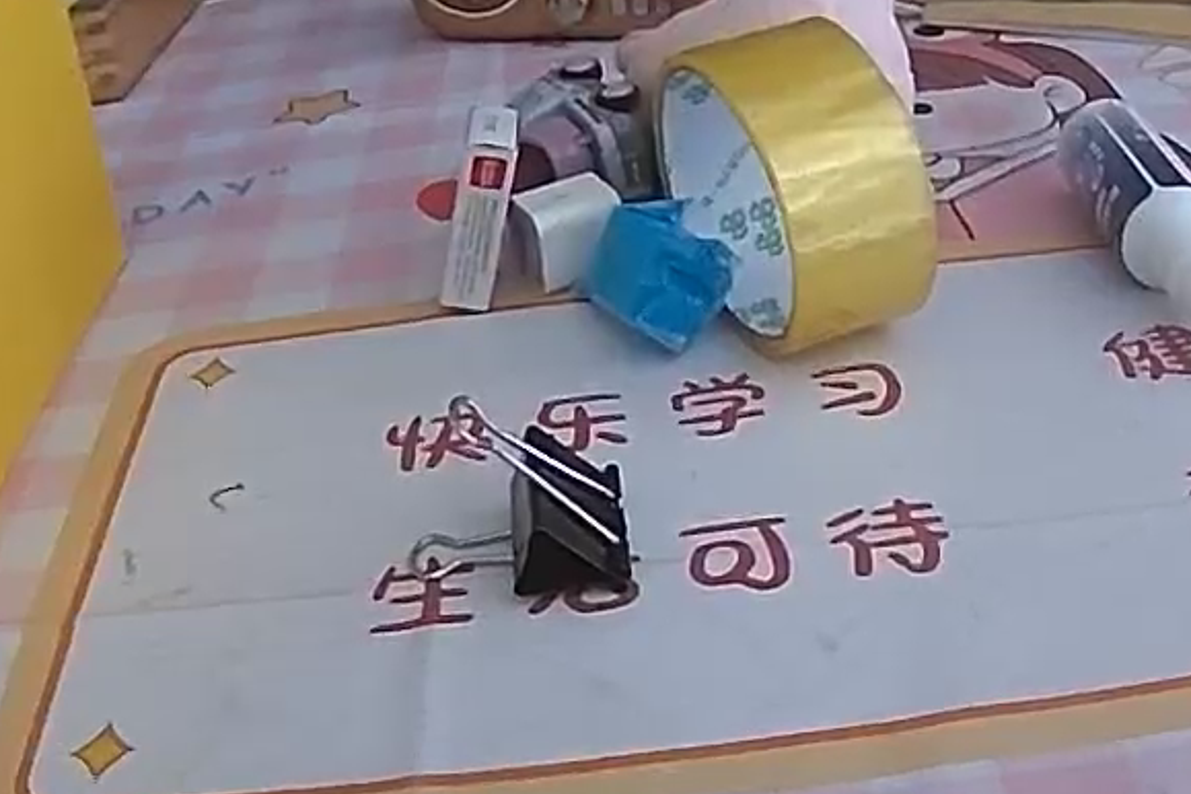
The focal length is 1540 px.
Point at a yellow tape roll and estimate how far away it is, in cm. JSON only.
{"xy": [797, 159], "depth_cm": 38.2}
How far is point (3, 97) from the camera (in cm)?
41.1
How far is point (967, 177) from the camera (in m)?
0.518
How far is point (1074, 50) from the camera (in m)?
0.610
